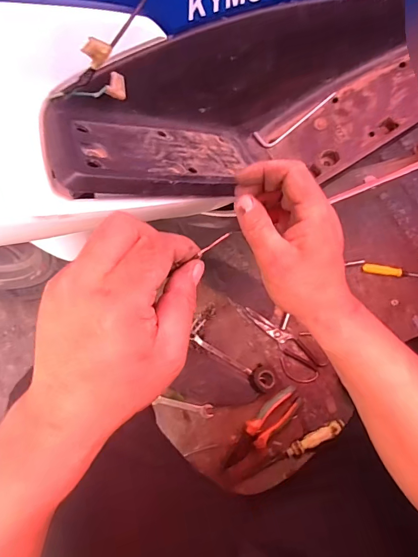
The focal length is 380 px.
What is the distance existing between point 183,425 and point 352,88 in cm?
69.7

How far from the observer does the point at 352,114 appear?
0.524m

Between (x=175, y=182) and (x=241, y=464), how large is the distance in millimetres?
650

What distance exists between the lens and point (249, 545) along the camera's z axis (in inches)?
16.96

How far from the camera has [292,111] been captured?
53.9cm

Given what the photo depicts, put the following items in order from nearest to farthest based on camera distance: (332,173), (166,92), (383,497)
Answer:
(166,92)
(383,497)
(332,173)

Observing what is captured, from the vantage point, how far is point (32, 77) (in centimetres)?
27.7

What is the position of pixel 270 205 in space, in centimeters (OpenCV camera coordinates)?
(5.8, -6.9, 35.7)

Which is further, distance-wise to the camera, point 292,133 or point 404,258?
point 404,258

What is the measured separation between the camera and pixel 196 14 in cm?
34.5

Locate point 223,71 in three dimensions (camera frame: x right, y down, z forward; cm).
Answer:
(1.6, -22.4, 41.1)

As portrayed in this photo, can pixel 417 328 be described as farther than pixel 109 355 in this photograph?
Yes

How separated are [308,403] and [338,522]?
36.6 centimetres

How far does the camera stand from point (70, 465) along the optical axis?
22.6cm

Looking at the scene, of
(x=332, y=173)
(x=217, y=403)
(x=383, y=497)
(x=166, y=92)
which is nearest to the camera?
(x=166, y=92)

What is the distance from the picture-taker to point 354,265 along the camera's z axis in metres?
0.854

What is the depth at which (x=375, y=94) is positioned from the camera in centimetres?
52.4

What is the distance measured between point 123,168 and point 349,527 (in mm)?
465

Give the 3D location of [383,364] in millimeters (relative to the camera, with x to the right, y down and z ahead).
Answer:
(146, 72, 316)

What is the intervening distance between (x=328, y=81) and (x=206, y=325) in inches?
20.10

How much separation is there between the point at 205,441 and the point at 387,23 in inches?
30.88

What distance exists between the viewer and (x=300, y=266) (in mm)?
300
